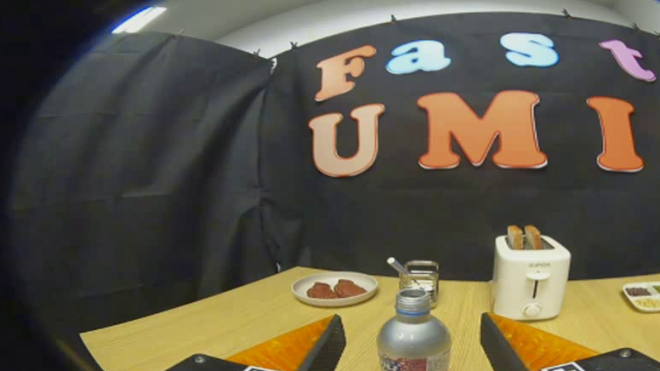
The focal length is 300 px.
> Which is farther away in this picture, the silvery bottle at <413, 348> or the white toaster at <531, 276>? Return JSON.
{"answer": "white toaster"}
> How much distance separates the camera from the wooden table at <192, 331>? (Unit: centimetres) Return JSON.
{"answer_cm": 34}
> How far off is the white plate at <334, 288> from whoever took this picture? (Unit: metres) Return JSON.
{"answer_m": 0.53}
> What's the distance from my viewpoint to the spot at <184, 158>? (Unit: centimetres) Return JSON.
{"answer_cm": 84}
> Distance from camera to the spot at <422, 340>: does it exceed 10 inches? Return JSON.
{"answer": false}
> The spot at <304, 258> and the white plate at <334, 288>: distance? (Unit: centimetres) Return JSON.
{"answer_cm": 40}
